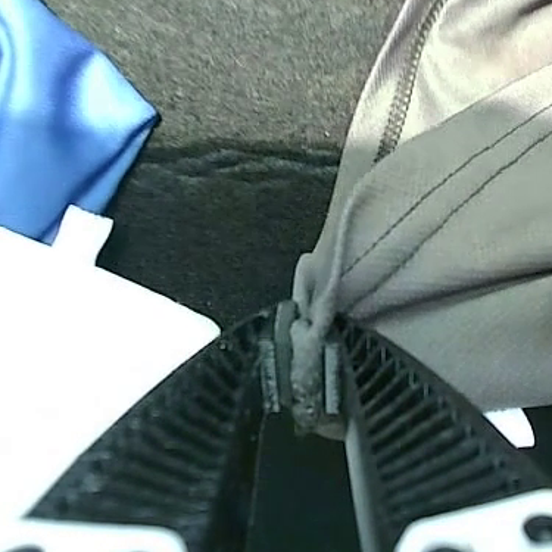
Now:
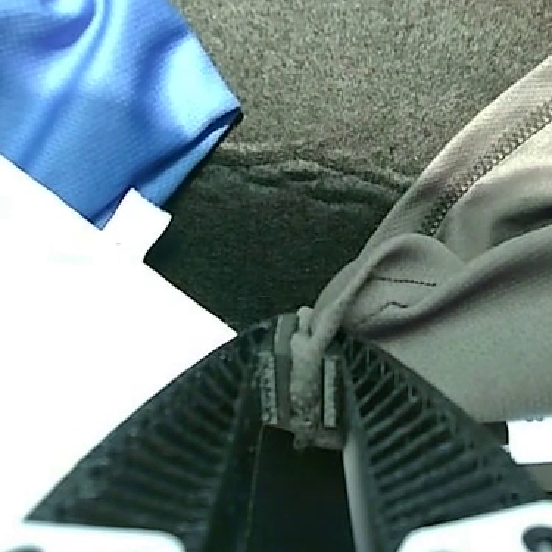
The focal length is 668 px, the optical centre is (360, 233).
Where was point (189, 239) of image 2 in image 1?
[133, 231]
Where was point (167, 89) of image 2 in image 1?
[85, 111]
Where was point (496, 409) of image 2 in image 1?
hidden
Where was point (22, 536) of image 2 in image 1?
on the gripper
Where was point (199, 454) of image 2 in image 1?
on the gripper
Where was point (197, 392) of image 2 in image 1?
on the gripper
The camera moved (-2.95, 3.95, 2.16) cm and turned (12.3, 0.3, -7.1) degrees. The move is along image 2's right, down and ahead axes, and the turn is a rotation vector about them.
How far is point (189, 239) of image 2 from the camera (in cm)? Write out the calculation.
In image 1: (133, 231)
Lens distortion: small
Corrected for the turn = (133, 231) rotated by (-12.3, -0.3, 7.1) degrees = (118, 347)
Parallax in y = 347 - 239 = 108 px
Pixels from centre = 347 - 233 = 114 px
Depth = (focal length * move down - pixels from centre * move ahead) / parallax = (668 * 3.95 - 114 * 2.16) / 108 = (2638.6 - 246.24) / 108 = 2392.36 / 108 = 22.2 cm
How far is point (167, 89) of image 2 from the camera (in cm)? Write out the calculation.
In image 1: (85, 111)
Lens distortion: small
Corrected for the turn = (85, 111) rotated by (-12.3, -0.3, 7.1) degrees = (95, 223)
Parallax in y = 223 - 89 = 134 px
Pixels from centre = 223 - 233 = -10 px
Depth = (focal length * move down - pixels from centre * move ahead) / parallax = (668 * 3.95 - (-10) * 2.16) / 134 = (2638.6 - (-21.6)) / 134 = 2660.2 / 134 = 19.9 cm
